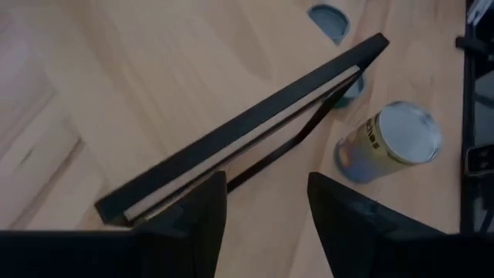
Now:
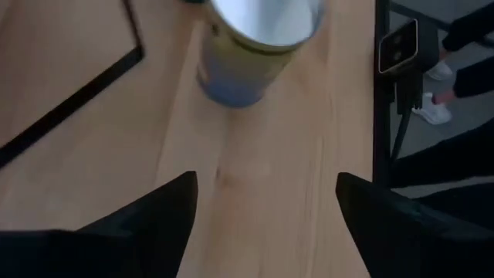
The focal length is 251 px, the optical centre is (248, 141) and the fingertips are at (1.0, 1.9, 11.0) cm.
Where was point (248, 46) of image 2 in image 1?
[395, 159]
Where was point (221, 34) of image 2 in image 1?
[379, 148]
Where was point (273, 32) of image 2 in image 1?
[406, 152]
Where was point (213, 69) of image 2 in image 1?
[360, 161]
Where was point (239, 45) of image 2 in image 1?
[389, 156]
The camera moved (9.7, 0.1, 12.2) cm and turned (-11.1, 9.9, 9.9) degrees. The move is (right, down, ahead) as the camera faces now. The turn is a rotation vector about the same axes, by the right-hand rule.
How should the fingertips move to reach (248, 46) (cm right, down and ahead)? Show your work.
Match in image 1: (395, 159)
Lens distortion: small
Without the rotation = (395, 159) rotated by (11.1, -9.9, -9.9) degrees = (340, 90)
Shift in x = 340 - 248 = 92 px
Pixels from centre = 340 - 248 = 92 px
Depth = (focal length · move right - pixels from centre · move ahead) / shift = (251 · 9.7 - 92 · 12.2) / 92 = (2434.7 - 1122.4) / 92 = 1312.3 / 92 = 14.3 cm
Right of the camera = (x - centre x) · depth / focal length = (248 - 248) · 14.3 / 251 = 0.0 cm
Down from the camera = (y - centre y) · depth / focal length = (46 - 141) · 14.3 / 251 = -5.4 cm
Offset = (right, down, depth) - fingertips = (0.0, -5.4, 14.3) - (1.0, 1.9, 11.0) = (-1.0, -7.3, 3.3) cm
Between the fingers? no
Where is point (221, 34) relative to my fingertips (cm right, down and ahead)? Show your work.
Match in image 1: (379, 148)
Lens distortion: small
Without the rotation = (379, 148) rotated by (11.1, -9.9, -9.9) degrees = (325, 82)
Shift in x = 325 - 221 = 104 px
Pixels from centre = 325 - 248 = 77 px
Depth = (focal length · move right - pixels from centre · move ahead) / shift = (251 · 9.7 - 77 · 12.2) / 104 = (2434.7 - 939.4) / 104 = 1495.3 / 104 = 14.4 cm
Right of the camera = (x - centre x) · depth / focal length = (221 - 248) · 14.4 / 251 = -1.5 cm
Down from the camera = (y - centre y) · depth / focal length = (34 - 141) · 14.4 / 251 = -6.1 cm
Offset = (right, down, depth) - fingertips = (-1.5, -6.1, 14.4) - (1.0, 1.9, 11.0) = (-2.5, -8.0, 3.4) cm
Between the fingers? no
